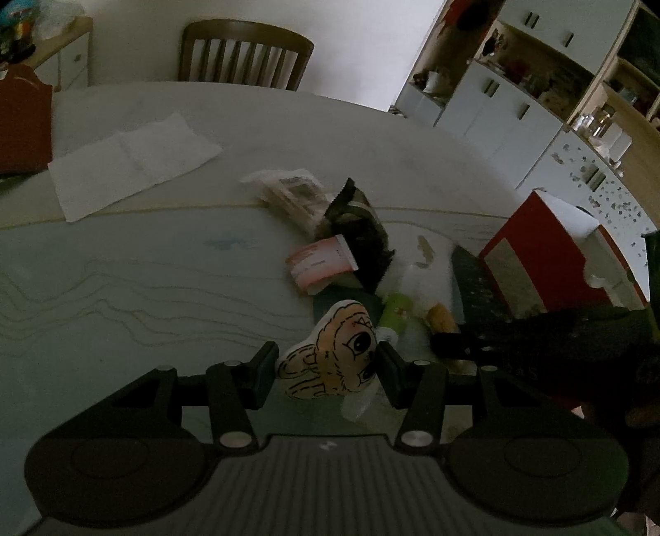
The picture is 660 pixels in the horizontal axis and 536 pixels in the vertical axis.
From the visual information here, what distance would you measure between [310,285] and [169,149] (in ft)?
0.696

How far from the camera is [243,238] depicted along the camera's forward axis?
0.766 ft

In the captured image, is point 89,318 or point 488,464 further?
point 89,318

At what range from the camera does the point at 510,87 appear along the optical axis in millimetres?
1694

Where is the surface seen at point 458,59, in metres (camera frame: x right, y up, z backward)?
(1.211, 1.970, -2.143)

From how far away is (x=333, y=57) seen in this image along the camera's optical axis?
0.996 meters

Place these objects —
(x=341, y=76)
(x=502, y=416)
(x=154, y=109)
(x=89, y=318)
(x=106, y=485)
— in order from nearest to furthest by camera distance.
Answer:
(x=106, y=485), (x=502, y=416), (x=89, y=318), (x=154, y=109), (x=341, y=76)

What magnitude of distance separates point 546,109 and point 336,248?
7.451 ft

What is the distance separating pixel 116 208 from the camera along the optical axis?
207mm

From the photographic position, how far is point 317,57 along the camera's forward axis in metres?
0.977

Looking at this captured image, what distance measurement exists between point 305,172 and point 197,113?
6.68 inches

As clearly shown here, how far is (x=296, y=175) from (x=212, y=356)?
0.205 m

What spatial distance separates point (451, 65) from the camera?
7.359 ft

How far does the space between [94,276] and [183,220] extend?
0.275 ft

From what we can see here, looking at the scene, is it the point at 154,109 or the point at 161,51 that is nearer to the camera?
the point at 154,109

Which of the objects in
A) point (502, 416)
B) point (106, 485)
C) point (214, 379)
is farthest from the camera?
point (214, 379)

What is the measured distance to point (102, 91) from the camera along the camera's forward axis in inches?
12.07

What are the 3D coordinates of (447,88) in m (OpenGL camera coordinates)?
(1.134, 1.748, -2.365)

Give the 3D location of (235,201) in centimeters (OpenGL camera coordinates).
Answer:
(-7.9, 6.4, -25.5)

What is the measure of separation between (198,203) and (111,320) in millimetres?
124

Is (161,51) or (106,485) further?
(161,51)

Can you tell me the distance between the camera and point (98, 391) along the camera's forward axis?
0.430 feet

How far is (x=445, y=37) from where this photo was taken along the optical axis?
7.132ft
